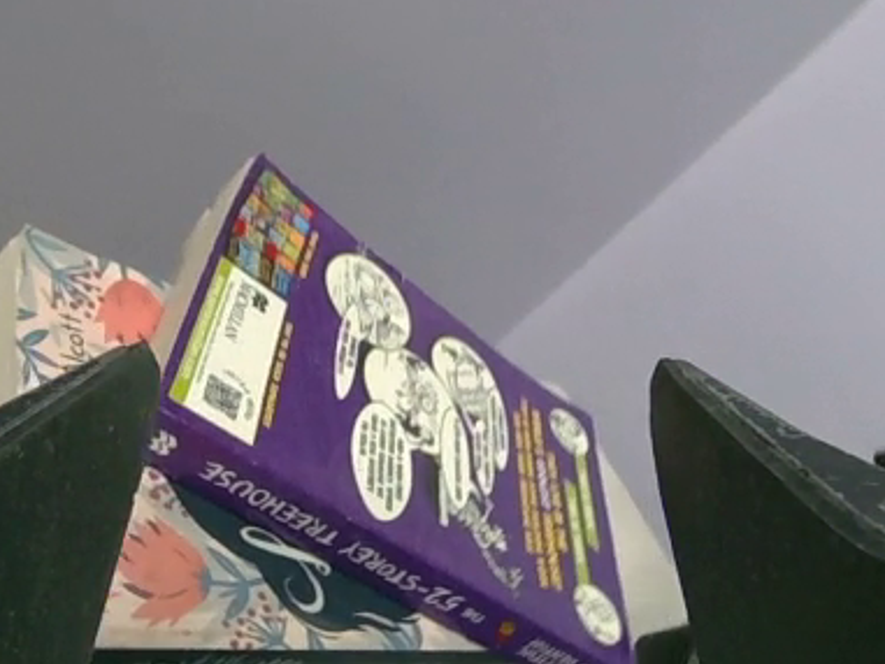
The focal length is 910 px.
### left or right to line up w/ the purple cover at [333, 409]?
left

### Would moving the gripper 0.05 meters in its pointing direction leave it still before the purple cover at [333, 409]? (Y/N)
Y

